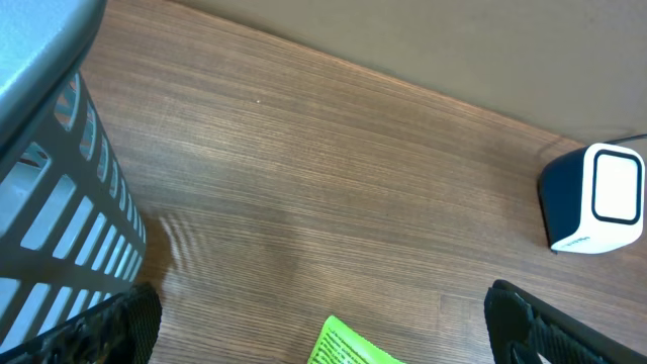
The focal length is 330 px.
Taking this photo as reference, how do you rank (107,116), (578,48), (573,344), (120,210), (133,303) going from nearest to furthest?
1. (573,344)
2. (133,303)
3. (120,210)
4. (107,116)
5. (578,48)

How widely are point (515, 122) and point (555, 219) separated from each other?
0.16 meters

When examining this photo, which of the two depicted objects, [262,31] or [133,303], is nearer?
[133,303]

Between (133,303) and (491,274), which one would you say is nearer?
(133,303)

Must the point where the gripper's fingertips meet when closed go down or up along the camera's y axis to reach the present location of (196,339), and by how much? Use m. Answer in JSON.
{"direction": "down", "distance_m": 0.106}

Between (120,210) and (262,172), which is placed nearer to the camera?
(120,210)

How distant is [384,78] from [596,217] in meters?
0.31

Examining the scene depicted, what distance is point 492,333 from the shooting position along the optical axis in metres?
0.09

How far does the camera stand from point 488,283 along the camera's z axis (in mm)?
379

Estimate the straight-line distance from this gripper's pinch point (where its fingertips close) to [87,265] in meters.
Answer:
0.14

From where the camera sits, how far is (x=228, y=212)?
341 millimetres

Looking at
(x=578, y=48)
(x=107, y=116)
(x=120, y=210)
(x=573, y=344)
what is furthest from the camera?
(x=578, y=48)

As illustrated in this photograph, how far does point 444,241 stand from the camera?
38.7 centimetres

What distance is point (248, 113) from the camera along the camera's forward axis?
39.0 cm

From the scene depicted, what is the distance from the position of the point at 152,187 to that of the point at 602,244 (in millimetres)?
514

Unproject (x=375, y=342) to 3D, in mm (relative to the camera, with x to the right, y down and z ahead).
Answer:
(50, 159, 326)

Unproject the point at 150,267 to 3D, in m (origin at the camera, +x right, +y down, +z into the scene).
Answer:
(-0.163, 0.079, 0.304)

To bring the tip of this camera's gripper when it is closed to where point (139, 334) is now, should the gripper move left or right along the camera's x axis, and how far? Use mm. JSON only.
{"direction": "left", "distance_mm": 48}

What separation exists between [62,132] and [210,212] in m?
0.23

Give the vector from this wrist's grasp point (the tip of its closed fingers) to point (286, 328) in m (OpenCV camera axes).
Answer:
(-0.036, 0.104, 0.217)

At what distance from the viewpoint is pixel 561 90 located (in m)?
0.43

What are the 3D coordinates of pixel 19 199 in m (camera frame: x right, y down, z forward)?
(-0.096, 0.005, 0.102)

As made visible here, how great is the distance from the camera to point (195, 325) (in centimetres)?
29.6

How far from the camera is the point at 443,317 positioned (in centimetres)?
35.2

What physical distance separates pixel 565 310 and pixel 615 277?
0.10 m

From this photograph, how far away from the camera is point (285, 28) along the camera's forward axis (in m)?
0.43

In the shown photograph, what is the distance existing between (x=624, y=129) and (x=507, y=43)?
0.818 feet
